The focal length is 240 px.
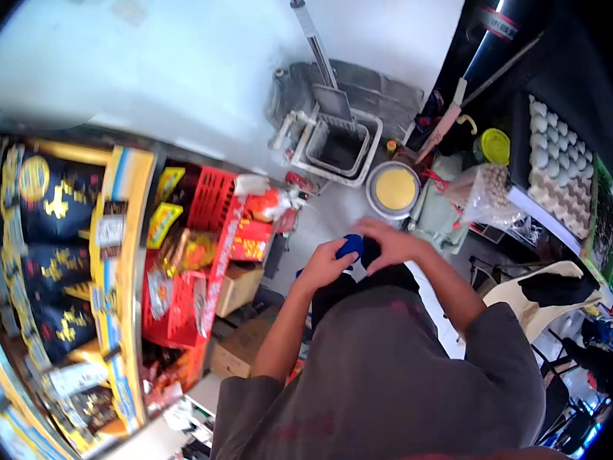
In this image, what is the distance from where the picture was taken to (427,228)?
101.6 centimetres

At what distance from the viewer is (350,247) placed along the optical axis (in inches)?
19.38

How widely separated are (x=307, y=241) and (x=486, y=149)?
1.148m

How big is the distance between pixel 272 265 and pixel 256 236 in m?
0.491

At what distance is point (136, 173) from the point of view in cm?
35.6

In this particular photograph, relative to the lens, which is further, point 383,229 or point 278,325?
point 383,229

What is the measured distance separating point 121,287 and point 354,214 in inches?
51.29

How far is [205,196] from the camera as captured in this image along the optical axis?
694 mm

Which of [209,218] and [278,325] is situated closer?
[278,325]

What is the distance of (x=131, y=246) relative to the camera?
0.396 m

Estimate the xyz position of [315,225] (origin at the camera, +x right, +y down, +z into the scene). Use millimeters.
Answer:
(58, -29, 1466)

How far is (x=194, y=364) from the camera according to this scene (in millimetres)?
792

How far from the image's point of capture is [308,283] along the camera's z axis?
1.475ft

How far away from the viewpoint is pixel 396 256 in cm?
47.8

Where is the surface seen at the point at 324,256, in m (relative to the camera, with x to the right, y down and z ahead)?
(0.038, 0.054, 0.477)

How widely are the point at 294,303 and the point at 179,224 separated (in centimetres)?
45.3

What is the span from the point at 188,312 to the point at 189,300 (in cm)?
6.9

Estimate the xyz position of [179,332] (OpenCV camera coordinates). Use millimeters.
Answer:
(-502, 409, 775)

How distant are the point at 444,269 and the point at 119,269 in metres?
0.690

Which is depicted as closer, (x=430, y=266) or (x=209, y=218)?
(x=430, y=266)

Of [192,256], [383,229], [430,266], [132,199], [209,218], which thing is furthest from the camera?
[209,218]

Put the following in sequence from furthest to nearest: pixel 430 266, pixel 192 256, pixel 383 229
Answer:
1. pixel 192 256
2. pixel 383 229
3. pixel 430 266

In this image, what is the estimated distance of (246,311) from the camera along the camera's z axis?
1319mm
